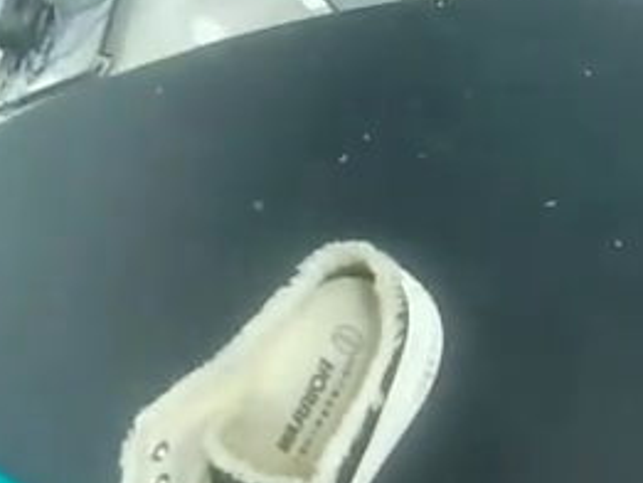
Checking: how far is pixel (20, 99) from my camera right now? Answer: 189.7 centimeters
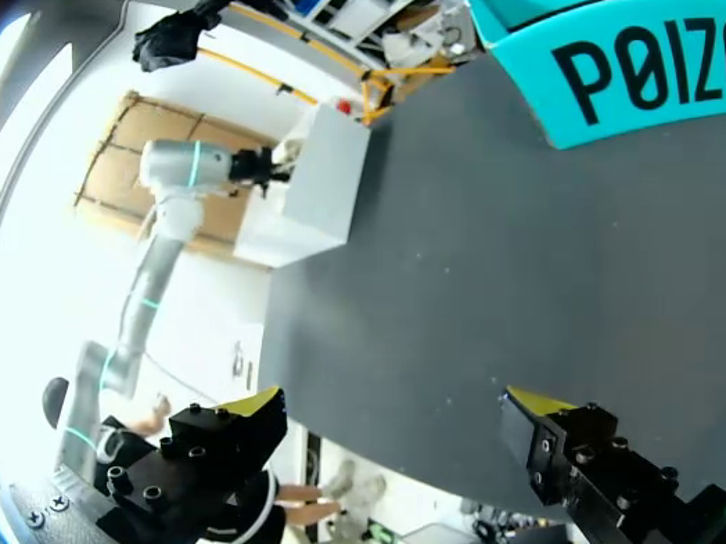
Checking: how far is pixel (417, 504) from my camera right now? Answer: 99.2 centimeters
